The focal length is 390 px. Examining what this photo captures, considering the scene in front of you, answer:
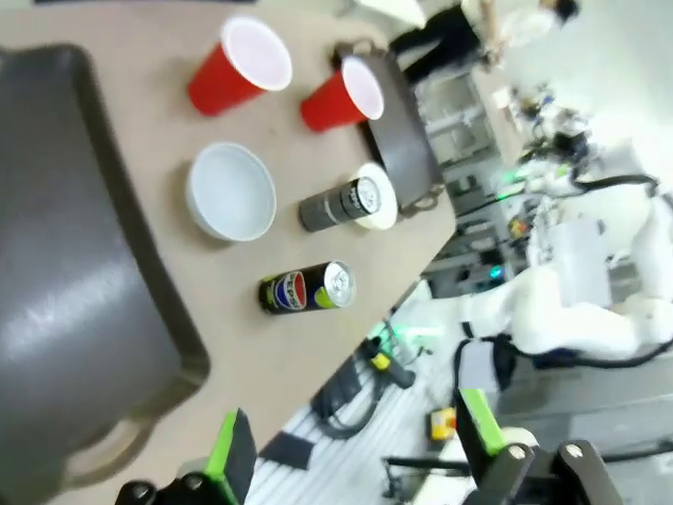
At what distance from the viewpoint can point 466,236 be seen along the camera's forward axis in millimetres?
2476

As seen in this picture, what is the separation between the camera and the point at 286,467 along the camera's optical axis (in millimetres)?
601

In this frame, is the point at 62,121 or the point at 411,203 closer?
the point at 62,121

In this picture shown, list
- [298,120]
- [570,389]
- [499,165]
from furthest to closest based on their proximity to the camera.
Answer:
1. [570,389]
2. [499,165]
3. [298,120]

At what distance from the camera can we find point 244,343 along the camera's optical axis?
43.3cm

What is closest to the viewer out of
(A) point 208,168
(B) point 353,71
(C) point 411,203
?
(A) point 208,168

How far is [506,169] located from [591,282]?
0.89 m

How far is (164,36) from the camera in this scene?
0.41 metres

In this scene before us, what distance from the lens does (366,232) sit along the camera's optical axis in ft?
2.23

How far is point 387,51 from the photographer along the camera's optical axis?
2.855ft

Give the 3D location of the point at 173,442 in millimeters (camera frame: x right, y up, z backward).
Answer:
(-164, -192, -333)

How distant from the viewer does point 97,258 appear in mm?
313

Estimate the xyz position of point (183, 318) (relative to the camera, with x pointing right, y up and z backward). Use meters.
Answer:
(-0.150, -0.064, -0.354)

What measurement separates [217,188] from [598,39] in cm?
387.3

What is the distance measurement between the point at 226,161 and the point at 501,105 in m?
2.29

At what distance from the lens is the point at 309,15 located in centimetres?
68.6

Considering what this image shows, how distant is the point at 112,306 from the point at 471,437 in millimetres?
328

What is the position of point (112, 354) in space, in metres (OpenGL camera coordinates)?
(-0.207, -0.093, -0.306)

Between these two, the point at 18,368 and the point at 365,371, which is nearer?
the point at 18,368

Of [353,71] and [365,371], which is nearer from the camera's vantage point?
[353,71]

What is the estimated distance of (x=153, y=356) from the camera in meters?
0.34

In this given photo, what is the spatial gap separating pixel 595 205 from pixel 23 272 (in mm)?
3915

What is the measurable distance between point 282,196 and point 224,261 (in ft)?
0.47
